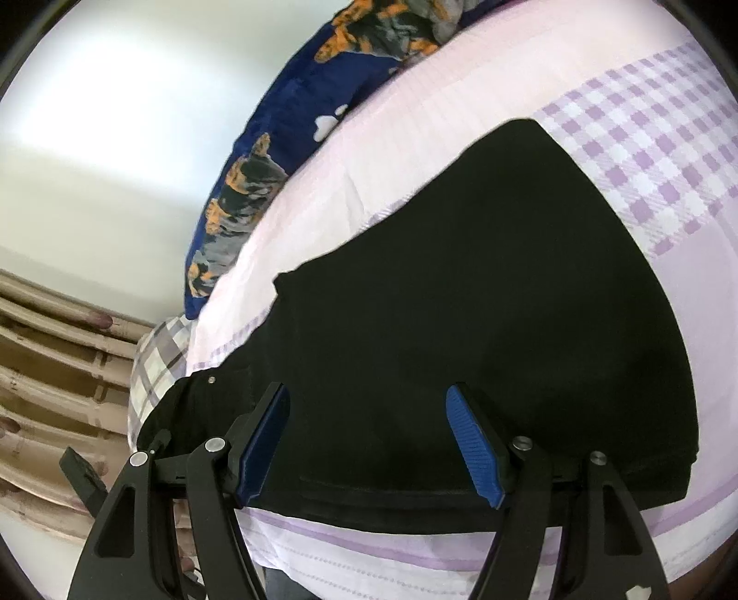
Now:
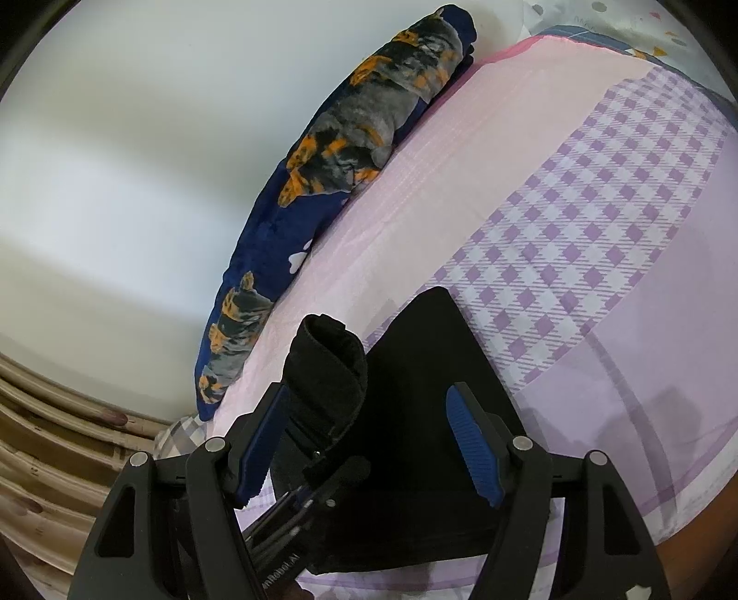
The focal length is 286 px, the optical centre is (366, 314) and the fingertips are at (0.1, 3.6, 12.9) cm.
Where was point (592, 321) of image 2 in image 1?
[719, 203]
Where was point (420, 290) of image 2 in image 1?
[503, 122]
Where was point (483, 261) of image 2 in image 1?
[583, 116]
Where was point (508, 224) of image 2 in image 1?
[610, 91]
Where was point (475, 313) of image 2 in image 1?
[579, 163]
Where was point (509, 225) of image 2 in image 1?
[612, 92]
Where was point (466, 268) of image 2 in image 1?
[561, 120]
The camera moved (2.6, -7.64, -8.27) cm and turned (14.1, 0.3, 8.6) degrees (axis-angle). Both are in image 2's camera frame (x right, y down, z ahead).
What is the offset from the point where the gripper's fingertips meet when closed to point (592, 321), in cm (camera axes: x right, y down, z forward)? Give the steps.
Match in image 1: (719, 203)
Lens distortion: too large to triangulate
Depth: about 14.4 cm
Right of the camera: about 14.8 cm
Down from the camera: about 0.5 cm
From the fingertips = (right, down, depth) - fingertips = (14.8, 0.5, 14.4) - (0.1, 3.6, 12.9) = (14.7, -3.1, 1.5) cm
Between the fingers? no
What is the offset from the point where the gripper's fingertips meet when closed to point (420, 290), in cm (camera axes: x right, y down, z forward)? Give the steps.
Match in image 1: (503, 122)
Lens distortion: too large to triangulate
Depth: about 27.7 cm
Right of the camera = (x - centre x) * depth / focal length = (420 - 366) * 27.7 / 286 = 5.2 cm
Down from the camera = (y - centre y) * depth / focal length = (290 - 314) * 27.7 / 286 = -2.3 cm
From the fingertips = (right, down, depth) - fingertips = (5.2, -2.3, 27.7) - (0.1, 3.6, 12.9) = (5.1, -5.9, 14.8) cm
Between the fingers? no
